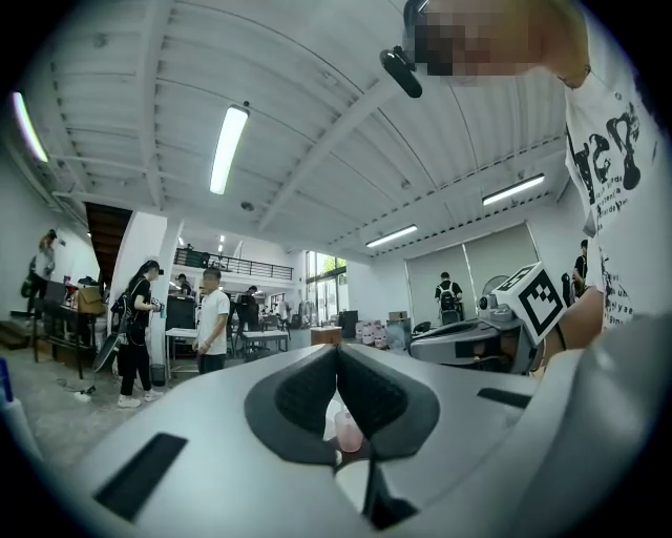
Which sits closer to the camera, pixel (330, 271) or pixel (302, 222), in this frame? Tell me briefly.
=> Measured from the camera, the closer of pixel (330, 271) and pixel (302, 222) is pixel (302, 222).
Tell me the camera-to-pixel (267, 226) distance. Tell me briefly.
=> The z-distance from the camera to pixel (267, 226) is 3.39 m.
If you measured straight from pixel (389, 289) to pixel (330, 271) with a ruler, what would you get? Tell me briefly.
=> Between pixel (389, 289) and pixel (330, 271), the distance is 2.14 m.
